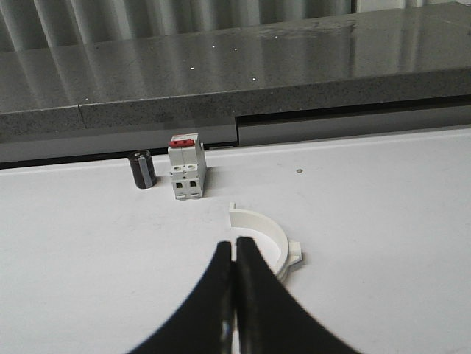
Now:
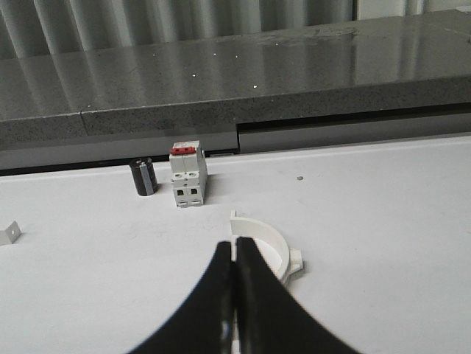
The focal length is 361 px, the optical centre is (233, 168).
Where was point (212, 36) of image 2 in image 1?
[211, 29]
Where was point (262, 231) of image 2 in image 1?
[261, 224]
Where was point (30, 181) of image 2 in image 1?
[28, 174]
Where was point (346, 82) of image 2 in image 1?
[345, 75]
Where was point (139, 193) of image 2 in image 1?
[138, 186]
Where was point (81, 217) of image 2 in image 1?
[79, 210]
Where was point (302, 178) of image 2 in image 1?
[301, 170]
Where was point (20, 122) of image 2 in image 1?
[18, 115]
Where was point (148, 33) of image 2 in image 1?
[146, 26]
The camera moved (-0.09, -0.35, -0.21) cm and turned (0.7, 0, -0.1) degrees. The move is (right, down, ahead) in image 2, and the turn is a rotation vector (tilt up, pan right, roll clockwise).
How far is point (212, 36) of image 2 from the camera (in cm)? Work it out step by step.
Match in image 1: (211, 29)
Lens distortion: small
With the camera's turn undone = (211, 29) rotated by (-0.7, 0, 0.1) degrees = (211, 34)
Disparity in y = 34 − 36 = -2 px, too small to triangulate
Depth ≈ 104.8 cm
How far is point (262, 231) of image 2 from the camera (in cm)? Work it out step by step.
Match in image 1: (261, 224)
Lens distortion: small
With the camera's turn undone = (261, 224) rotated by (-0.7, 0, 0.1) degrees = (261, 229)
Disparity in y = 229 − 231 = -2 px, too small to triangulate
Depth ≈ 38.9 cm
